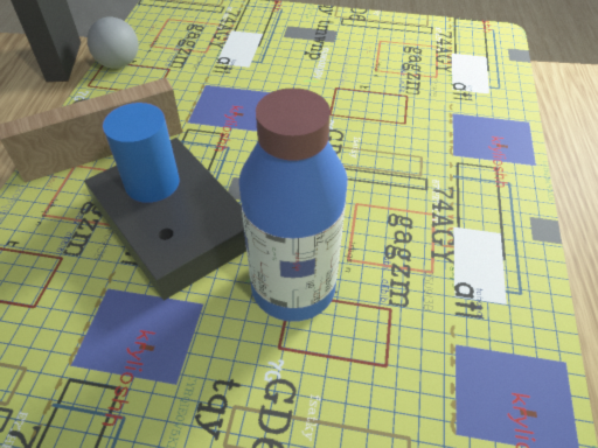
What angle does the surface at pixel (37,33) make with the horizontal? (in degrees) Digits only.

90

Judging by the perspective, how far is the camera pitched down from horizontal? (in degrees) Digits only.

51

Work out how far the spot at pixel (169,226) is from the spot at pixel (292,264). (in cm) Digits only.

9.4

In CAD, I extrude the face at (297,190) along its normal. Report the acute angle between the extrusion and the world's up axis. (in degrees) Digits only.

65

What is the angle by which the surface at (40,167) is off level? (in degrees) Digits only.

90

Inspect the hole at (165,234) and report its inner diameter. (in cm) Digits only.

0.9

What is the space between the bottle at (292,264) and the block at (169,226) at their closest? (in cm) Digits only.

1.1

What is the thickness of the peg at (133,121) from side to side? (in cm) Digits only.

3.3

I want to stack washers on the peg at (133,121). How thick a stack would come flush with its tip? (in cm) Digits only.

4.9

